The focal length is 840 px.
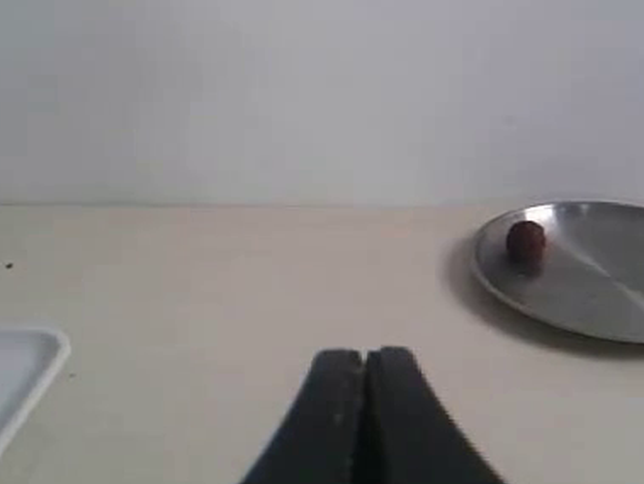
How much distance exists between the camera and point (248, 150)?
713mm

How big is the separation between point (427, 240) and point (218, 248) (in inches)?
6.44

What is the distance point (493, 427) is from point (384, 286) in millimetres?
159

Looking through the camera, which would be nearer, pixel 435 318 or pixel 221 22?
pixel 435 318

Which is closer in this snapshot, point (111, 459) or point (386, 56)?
point (111, 459)

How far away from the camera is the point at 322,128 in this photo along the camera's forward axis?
0.70 m

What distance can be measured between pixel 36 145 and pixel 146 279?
0.660 ft

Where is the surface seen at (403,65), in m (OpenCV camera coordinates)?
(0.066, -0.142, 0.663)

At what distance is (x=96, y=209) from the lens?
713 millimetres

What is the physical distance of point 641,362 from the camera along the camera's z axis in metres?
0.52

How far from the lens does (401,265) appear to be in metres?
0.63

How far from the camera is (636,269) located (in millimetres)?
609

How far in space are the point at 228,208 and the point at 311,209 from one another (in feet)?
0.23

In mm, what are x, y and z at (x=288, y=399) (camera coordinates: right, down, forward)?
(-19, 90, 487)

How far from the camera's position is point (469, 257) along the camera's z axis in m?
0.64

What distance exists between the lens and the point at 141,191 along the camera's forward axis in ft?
2.43

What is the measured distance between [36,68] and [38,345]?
0.27 m

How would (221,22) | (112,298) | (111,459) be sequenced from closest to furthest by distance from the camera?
(111,459) → (112,298) → (221,22)

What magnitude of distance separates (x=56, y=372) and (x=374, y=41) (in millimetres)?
341

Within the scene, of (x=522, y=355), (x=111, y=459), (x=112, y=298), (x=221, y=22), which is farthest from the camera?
(x=221, y=22)

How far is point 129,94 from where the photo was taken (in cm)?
69.6

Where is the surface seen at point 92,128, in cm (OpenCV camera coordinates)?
(-19.4, -9.7, 71.4)

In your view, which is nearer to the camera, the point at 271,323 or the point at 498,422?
the point at 498,422
